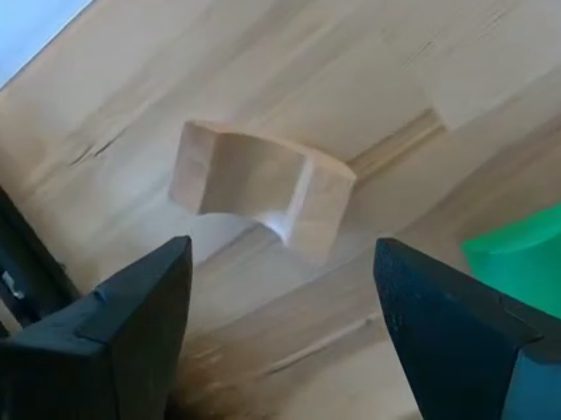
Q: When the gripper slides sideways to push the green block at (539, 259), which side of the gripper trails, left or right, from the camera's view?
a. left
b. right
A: a
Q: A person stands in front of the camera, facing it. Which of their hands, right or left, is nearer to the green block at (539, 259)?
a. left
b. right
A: a
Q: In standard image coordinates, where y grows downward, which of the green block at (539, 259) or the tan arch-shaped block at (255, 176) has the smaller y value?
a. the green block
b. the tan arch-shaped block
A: b
